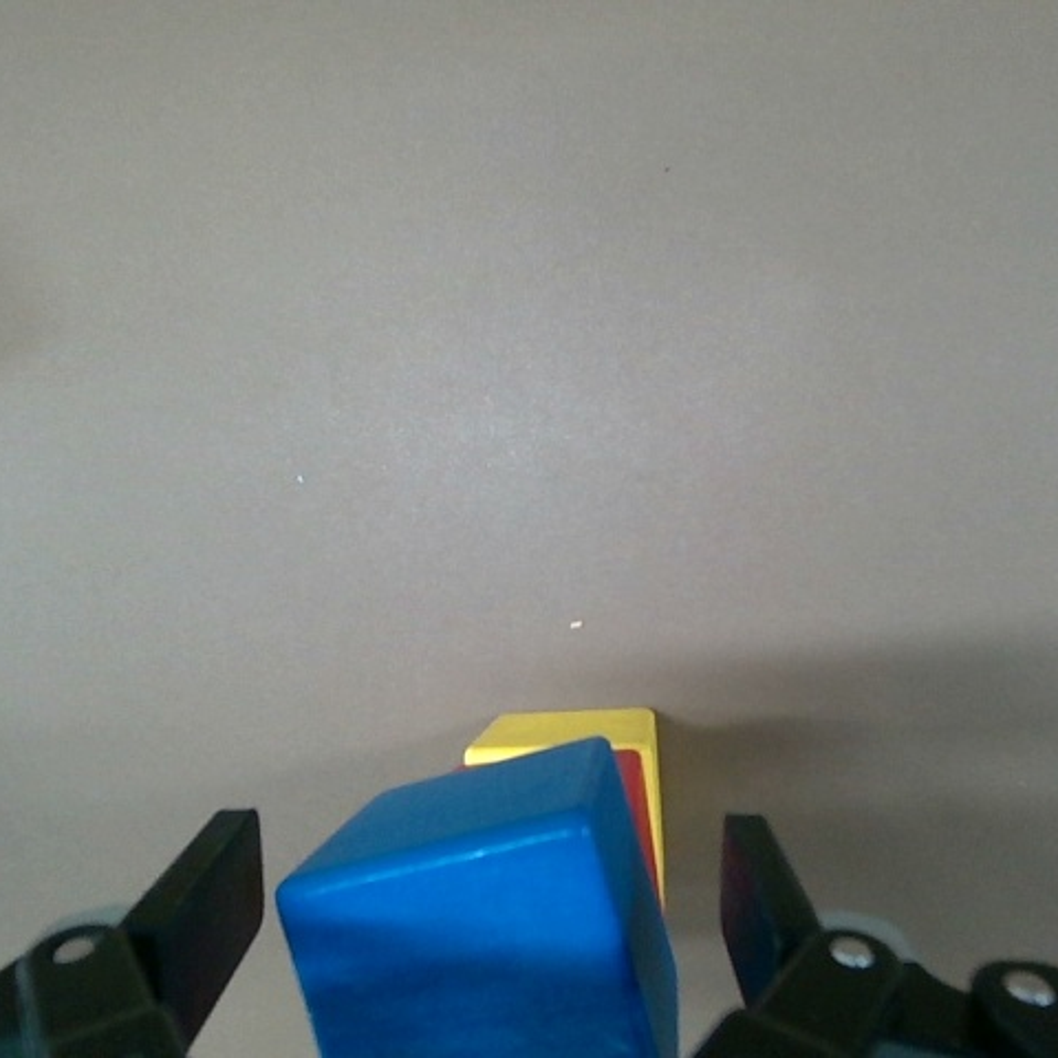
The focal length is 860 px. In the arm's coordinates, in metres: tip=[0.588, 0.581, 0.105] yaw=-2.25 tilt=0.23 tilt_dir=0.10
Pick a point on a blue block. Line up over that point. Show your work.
Blue block: pixel (474, 935)
Going straight down, the gripper lands at: (500, 842)
Error right in the image ≈ 0.006 m, ignoring height (the point only appears left of the landing spot because of the viewpoint)
Error up in the image ≈ -0.001 m
Image right, in the arm's axes = (cos(yaw), sin(yaw)) = (cos(-2.25), sin(-2.25)) = (-0.628, -0.778)
Image up, in the arm's axes = (-sin(yaw), cos(yaw)) = (0.778, -0.628)
Move = error right × image right + error up × image up = 0.006 × (-0.628, -0.778) + (-0.001) × (0.778, -0.628) = (-0.005, -0.004) m
Goal = tip + move = (0.588, 0.581) + (-0.005, -0.004) = (0.583, 0.577) m
Distance to move = √((-0.005)² + (-0.004)²) = 0.006 m
Already lined up (within 0.02 m)? 0.006 < 0.02, so yes
